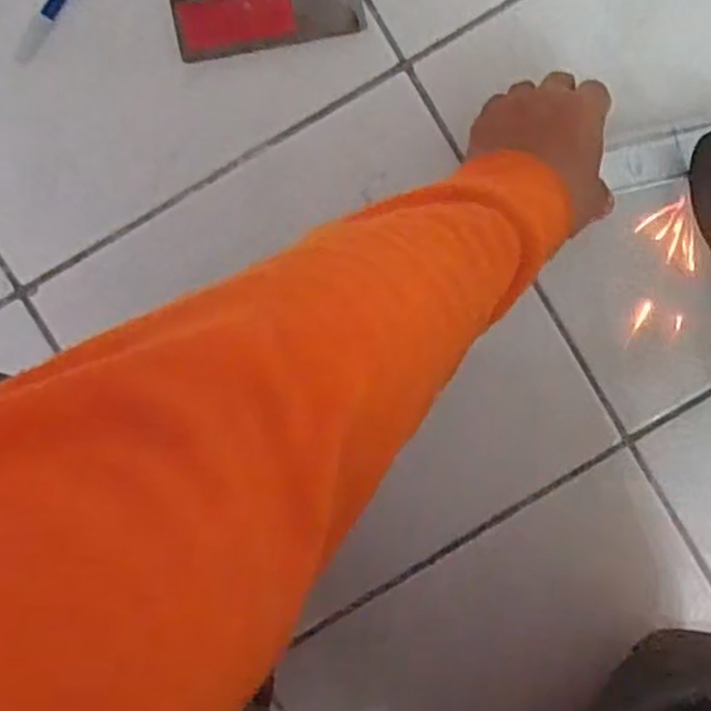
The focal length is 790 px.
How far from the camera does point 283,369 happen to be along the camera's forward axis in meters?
0.215

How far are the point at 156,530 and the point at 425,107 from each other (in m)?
0.419

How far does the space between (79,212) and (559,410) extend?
0.354 meters

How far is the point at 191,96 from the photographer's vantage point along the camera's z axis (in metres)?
0.533

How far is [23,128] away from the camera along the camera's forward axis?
21.61 inches

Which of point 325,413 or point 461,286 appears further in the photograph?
point 461,286

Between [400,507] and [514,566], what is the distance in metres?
0.091

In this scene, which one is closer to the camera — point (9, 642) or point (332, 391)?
point (9, 642)

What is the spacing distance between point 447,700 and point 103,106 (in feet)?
1.541

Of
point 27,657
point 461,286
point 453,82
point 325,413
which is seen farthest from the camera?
point 453,82

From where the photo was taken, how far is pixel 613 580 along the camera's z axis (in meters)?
0.562

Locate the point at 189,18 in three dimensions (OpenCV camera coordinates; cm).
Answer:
(-10.9, -22.5, 52.3)

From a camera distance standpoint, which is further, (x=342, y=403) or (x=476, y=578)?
(x=476, y=578)

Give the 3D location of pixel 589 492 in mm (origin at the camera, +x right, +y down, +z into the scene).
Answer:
(167, 95, 558)

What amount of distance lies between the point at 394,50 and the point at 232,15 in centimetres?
11.0

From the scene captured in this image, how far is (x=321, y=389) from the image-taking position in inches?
8.86

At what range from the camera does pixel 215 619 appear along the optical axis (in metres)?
0.176

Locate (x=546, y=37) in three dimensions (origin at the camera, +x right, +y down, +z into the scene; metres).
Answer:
(0.130, -0.217, 0.507)

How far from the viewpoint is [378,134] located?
20.90 inches

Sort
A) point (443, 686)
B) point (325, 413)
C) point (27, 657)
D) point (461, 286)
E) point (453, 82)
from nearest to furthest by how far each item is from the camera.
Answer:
1. point (27, 657)
2. point (325, 413)
3. point (461, 286)
4. point (453, 82)
5. point (443, 686)

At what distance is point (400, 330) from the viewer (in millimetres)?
260

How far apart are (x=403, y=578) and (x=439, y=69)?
1.149 feet

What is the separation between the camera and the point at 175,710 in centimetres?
16.2
